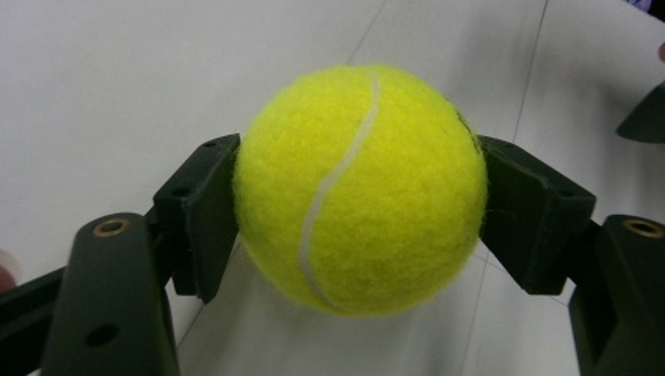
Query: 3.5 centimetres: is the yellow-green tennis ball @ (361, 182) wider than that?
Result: yes
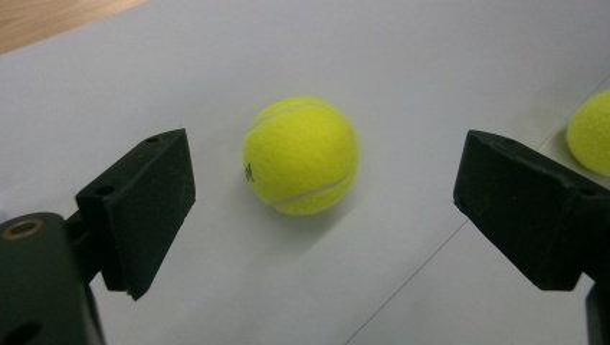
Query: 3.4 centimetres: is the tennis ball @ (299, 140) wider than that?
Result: yes
